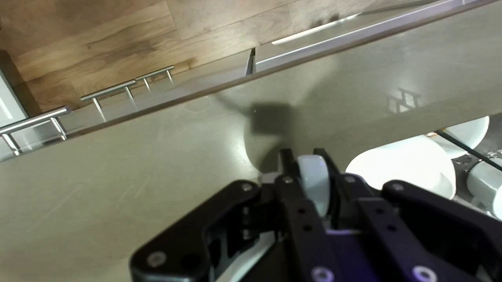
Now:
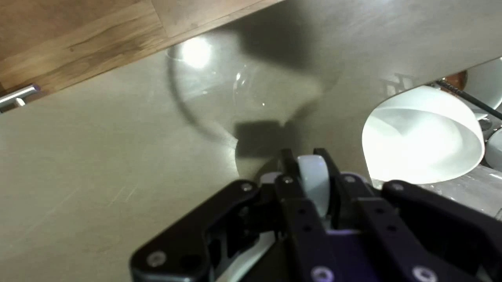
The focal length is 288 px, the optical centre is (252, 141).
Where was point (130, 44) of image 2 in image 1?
[144, 44]
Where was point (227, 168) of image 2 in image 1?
hidden
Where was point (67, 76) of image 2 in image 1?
[84, 72]
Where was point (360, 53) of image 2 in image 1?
[344, 113]
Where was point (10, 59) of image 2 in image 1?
[30, 53]
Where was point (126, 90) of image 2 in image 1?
[150, 132]
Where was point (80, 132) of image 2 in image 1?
[111, 163]
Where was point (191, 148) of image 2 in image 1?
[201, 180]
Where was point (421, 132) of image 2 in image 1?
[402, 167]
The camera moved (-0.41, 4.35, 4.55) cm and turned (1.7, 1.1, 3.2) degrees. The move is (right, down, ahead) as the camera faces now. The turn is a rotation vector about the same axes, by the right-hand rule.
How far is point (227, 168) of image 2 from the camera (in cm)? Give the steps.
In image 1: hidden, so can't triangulate
Depth by eye: about 23.8 cm
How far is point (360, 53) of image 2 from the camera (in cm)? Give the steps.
In image 1: (344, 113)
Lens distortion: small
Without the rotation = (344, 113) rotated by (-1.7, -1.1, -3.2) degrees = (336, 117)
Shift in y = 117 - 53 = 64 px
Pixels from centre = 117 - 141 = -24 px
Depth = (focal length * move down - pixels from centre * move ahead) / shift = (288 * 4.35 - (-24) * 4.55) / 64 = (1252.8 - (-109.2)) / 64 = 1362 / 64 = 21.3 cm
